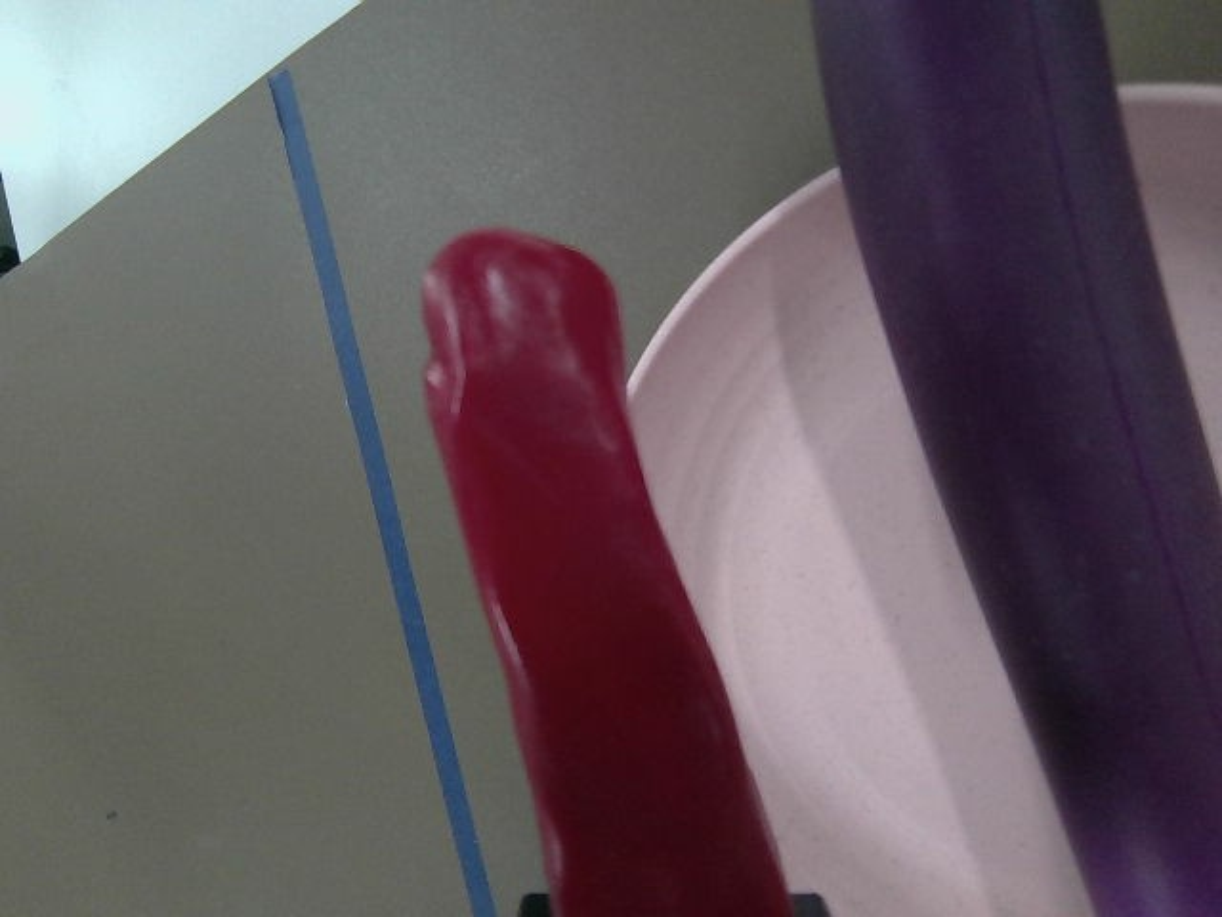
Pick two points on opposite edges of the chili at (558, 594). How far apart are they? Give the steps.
Real size: about 3.4 cm
Endpoints: (487, 615), (672, 562)
Apparent size = sqrt((672 - 487)^2 + (615 - 562)^2) = 192 px
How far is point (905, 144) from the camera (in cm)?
13.3
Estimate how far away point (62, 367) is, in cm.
38.9
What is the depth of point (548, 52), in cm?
24.3
